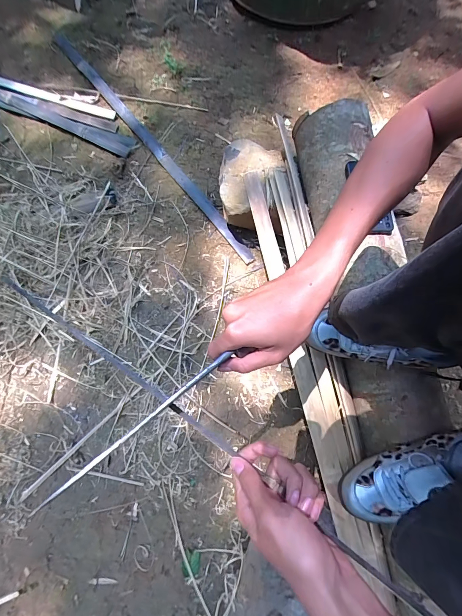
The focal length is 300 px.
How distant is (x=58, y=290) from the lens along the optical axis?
829 mm

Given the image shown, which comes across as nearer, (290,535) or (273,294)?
(290,535)

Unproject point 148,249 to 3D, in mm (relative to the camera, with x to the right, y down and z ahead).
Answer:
(-241, -171, 888)

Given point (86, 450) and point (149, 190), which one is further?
point (149, 190)

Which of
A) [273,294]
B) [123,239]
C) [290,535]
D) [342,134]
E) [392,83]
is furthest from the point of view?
[392,83]

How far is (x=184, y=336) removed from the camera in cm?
82.4

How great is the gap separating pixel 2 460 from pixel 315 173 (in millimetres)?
1011

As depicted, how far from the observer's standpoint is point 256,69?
1.057 meters

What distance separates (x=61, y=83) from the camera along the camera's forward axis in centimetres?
105.0

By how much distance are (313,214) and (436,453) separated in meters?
0.513

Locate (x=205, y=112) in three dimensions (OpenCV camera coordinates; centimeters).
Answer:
(-8.5, -65.3, 101.2)

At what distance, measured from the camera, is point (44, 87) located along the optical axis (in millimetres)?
1045

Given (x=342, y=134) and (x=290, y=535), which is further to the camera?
(x=342, y=134)

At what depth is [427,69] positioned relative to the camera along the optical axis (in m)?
1.019

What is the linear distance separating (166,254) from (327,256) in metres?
0.662

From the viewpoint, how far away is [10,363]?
2.634ft

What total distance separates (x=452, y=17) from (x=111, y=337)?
5.241 ft

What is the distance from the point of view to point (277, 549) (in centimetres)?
21.7

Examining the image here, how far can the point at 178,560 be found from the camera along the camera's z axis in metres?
0.690

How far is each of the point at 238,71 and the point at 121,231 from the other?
2.315ft

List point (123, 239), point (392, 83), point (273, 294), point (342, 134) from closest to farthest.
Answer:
point (273, 294)
point (342, 134)
point (123, 239)
point (392, 83)

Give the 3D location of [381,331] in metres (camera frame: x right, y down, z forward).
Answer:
(0.188, 0.029, 0.380)

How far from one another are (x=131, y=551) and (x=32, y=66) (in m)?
1.529
